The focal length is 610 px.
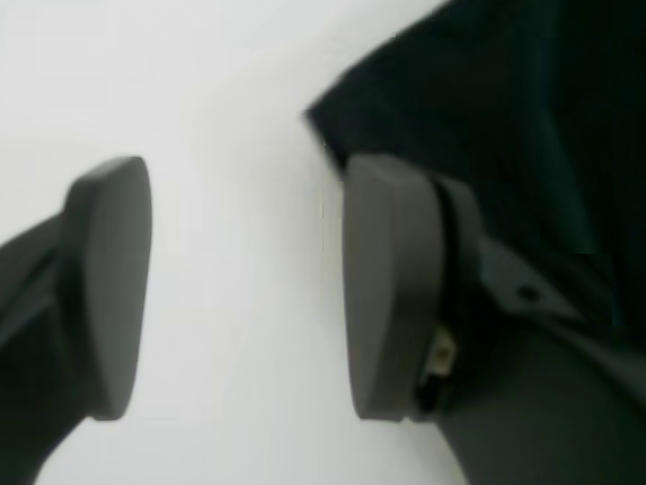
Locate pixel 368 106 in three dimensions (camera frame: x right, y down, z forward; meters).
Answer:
(0.011, -0.036, 0.162)

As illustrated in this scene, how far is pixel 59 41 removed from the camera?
0.548 feet

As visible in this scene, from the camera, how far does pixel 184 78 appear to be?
0.167 meters

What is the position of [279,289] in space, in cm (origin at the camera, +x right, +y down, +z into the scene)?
(-1.3, 1.3, 17.6)

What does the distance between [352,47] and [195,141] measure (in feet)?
0.163

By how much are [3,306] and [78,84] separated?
109 mm

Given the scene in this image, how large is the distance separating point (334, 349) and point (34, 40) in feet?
0.406

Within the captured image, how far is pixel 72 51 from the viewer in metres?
0.167

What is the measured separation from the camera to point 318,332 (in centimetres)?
17.7

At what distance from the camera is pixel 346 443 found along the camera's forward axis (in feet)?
0.602

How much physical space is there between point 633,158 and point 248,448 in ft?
0.438

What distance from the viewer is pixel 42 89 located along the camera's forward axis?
0.558 ft

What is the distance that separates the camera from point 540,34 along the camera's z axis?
0.513 feet

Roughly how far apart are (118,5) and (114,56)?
0.046 ft

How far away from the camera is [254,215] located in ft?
0.566

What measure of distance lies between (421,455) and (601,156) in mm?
95

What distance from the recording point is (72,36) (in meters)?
0.167

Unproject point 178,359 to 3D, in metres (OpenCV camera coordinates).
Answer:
(-0.044, 0.035, 0.183)
